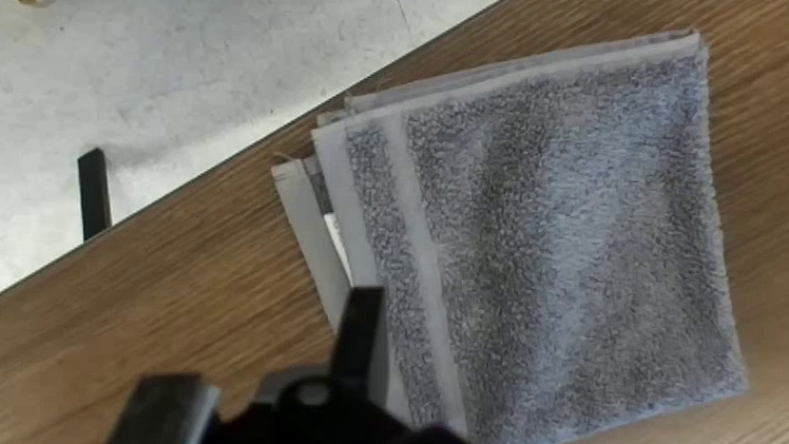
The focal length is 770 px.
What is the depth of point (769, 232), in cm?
38.9
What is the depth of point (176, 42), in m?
1.01
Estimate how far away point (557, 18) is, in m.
0.35
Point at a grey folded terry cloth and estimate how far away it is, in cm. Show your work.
Location: (563, 249)
Endpoints: (502, 63), (590, 435)
Apparent span = sqrt((590 - 502)^2 + (435 - 63)^2) = 382 px
Physical span: about 19.3 cm
Distance = focal length * physical span / apparent span = 770 * 19.3 / 382 = 38.9 cm
